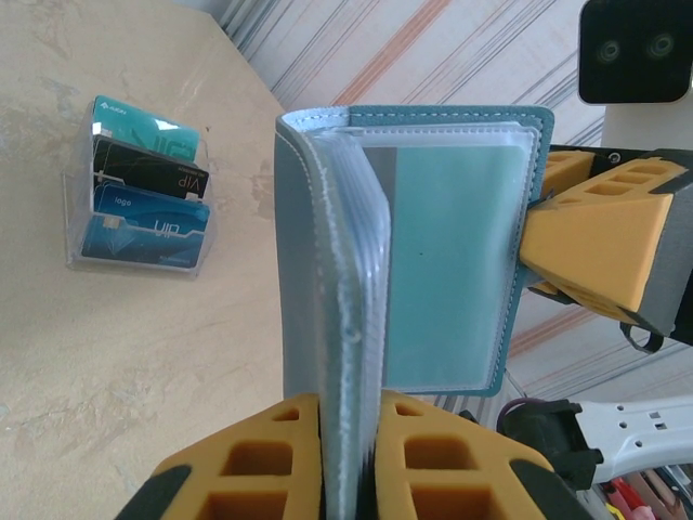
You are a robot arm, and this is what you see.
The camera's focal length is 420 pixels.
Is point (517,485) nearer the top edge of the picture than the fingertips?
No.
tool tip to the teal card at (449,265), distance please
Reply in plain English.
The distance from the fingertips to the teal card at (449,265) is 5.5 centimeters.
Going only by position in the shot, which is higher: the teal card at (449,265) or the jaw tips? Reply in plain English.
The teal card at (449,265) is higher in the shot.
